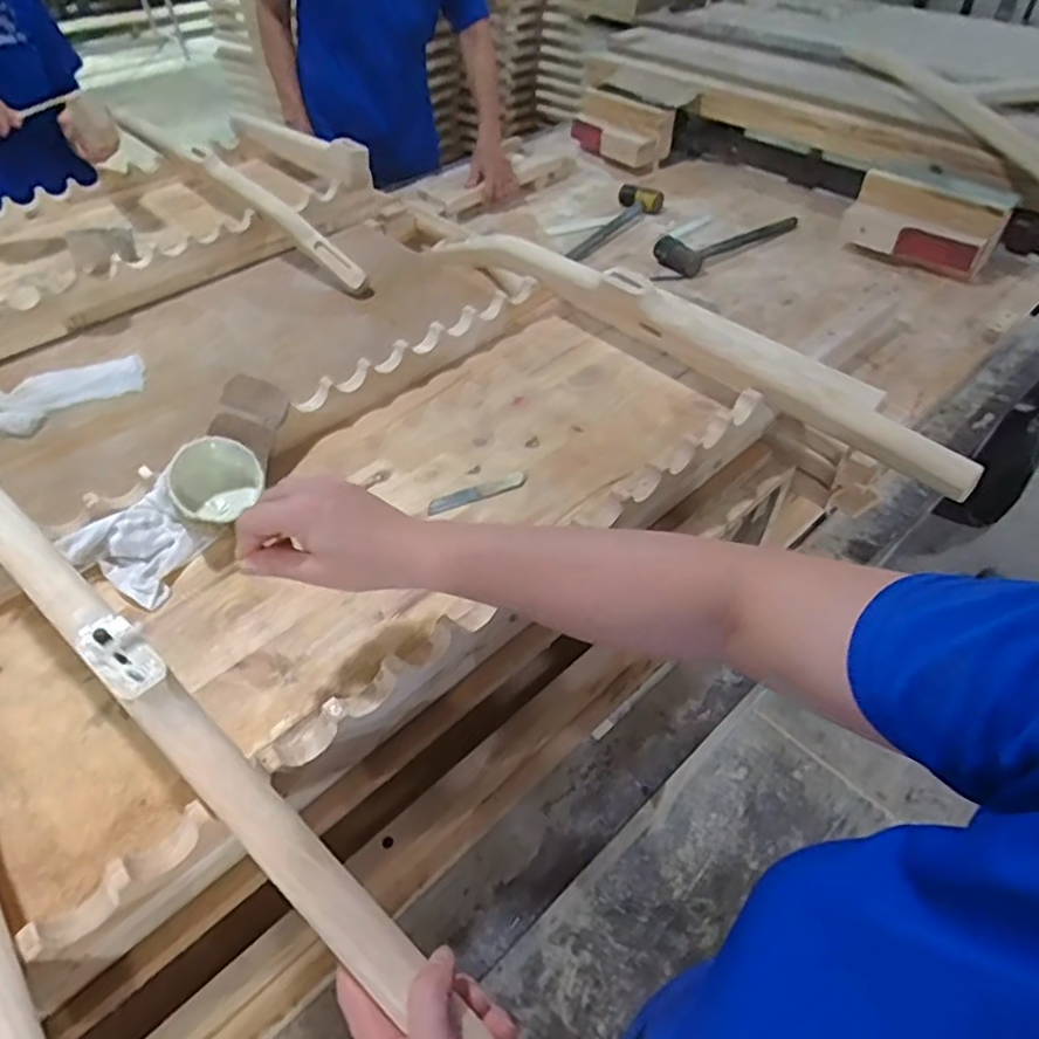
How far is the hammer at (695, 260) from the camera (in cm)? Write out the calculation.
Edges: (653, 249), (796, 228)
Actual span across the line of sight ≈ 28.3 cm
Apparent span = √((796 - 653)² + (249 - 228)²) = 145 px
Focal length ≈ 680 px
Distance = focal length · actual span / apparent span = 680 · 28.3 / 145 = 132.7 cm
